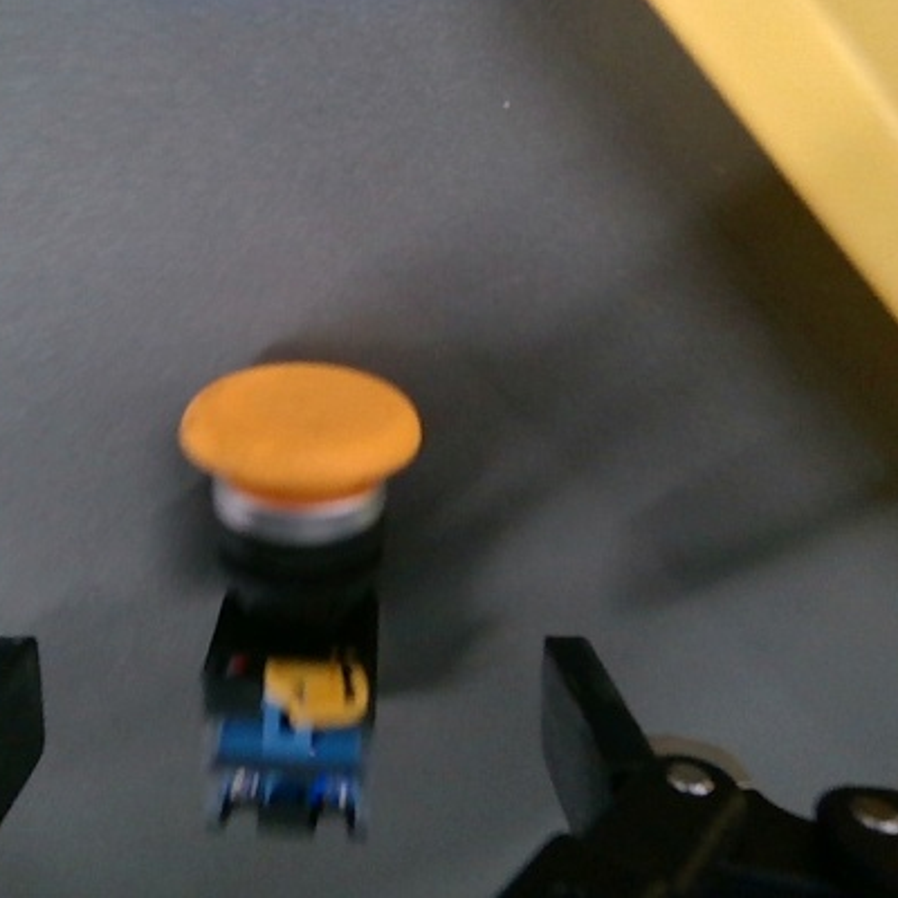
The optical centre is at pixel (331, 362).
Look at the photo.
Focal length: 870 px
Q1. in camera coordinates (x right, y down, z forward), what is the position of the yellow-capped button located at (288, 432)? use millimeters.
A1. (-7, 11, 136)

